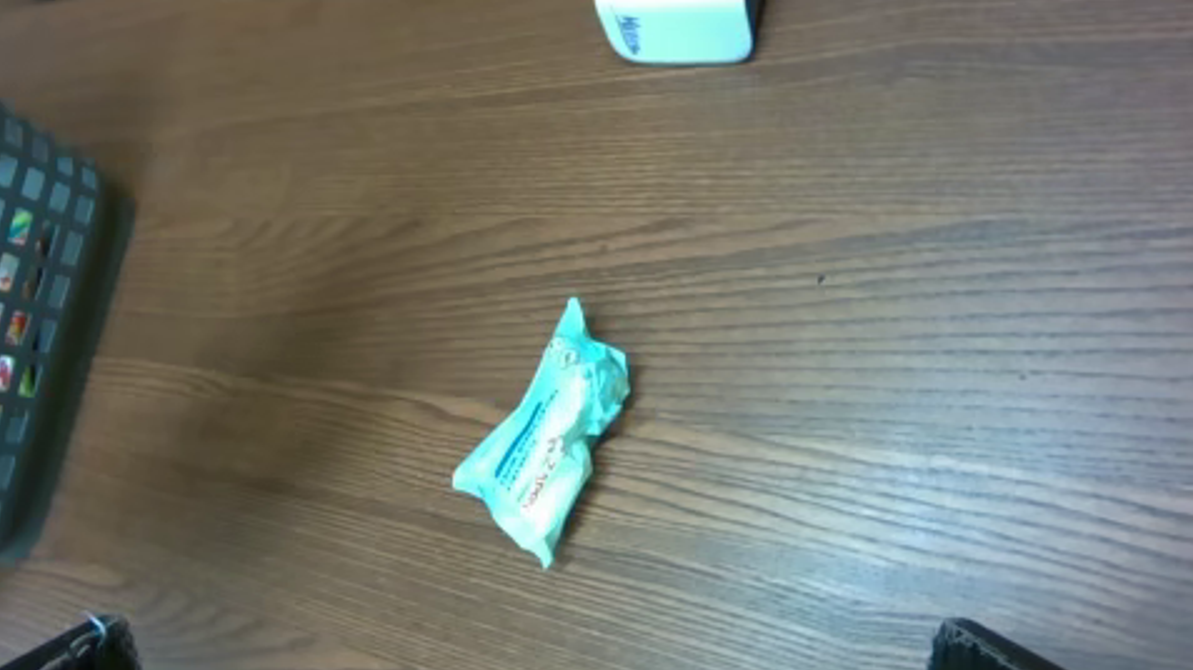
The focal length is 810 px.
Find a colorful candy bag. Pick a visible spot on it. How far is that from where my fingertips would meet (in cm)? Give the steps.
Where the fingertips would meet: pixel (526, 661), depth ≈ 9.5 cm
Colorful candy bag: pixel (526, 468), depth ≈ 44.0 cm
Forward = object depth - fingertip depth = 44.0 - 9.5 = 34.5 cm
Right of the fingertips ≈ -0.1 cm
Down from the fingertips ≈ 2.2 cm
Total distance = √(forward² + right² + down²) = √(34.5² + (-0.1)² + 2.2²) = 34.6 cm
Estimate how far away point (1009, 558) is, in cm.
36.1
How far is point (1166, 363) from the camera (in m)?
0.353
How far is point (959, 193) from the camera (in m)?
0.410
